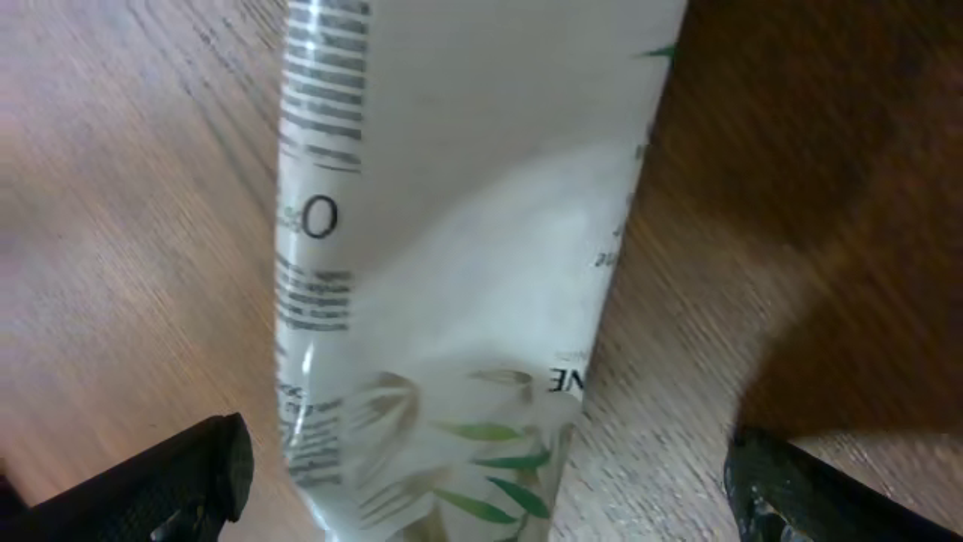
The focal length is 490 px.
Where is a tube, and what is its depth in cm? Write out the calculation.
Position in the image: (453, 226)
Edge pixels: (276, 271), (613, 271)
Size in pixels = 613 − 276 = 337 px
True size ≈ 5.3 cm
Distance = focal length × true size ÷ size in pixels = 490 × 5.3 ÷ 337 = 7.7 cm
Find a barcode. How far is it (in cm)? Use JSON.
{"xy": [324, 79], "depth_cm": 6.0}
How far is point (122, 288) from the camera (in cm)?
17.8
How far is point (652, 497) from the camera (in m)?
0.112
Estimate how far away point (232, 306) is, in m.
0.155
